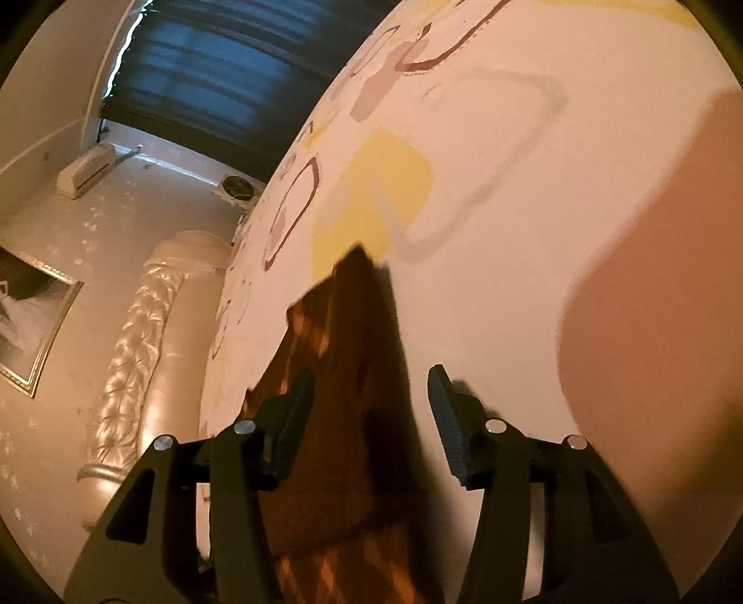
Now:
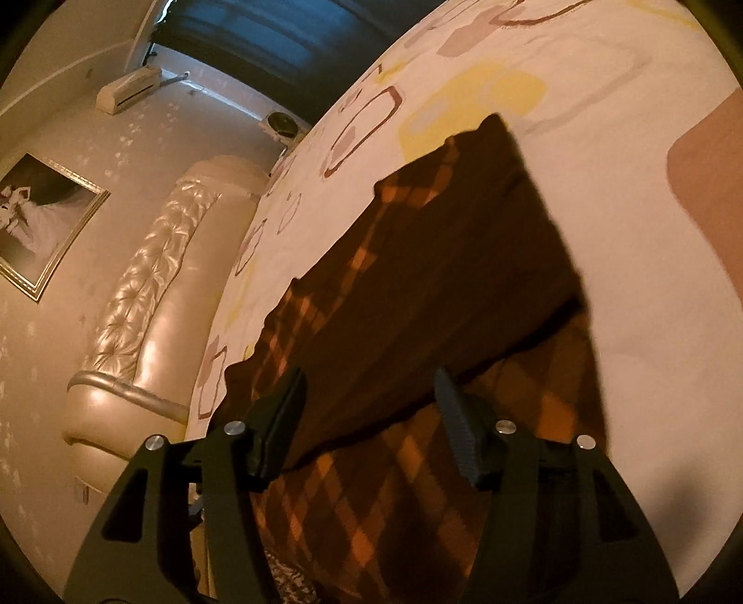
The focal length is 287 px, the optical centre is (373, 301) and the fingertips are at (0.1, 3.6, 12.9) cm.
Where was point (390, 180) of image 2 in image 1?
[298, 307]
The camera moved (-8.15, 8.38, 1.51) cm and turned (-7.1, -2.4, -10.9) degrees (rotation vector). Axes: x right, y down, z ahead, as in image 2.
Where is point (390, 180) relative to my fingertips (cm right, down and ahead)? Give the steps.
Same point in image 1: (298, 307)
Lens distortion: too large to triangulate
Depth ≈ 28.9 cm
Right of the camera ≈ 1.9 cm
Down from the camera ≈ -13.1 cm
From the fingertips = (right, down, depth) - fingertips = (1.9, -13.1, 28.9) - (0.1, 3.6, 12.9) = (1.8, -16.7, 16.0) cm
Is that point where the fingertips would close? no
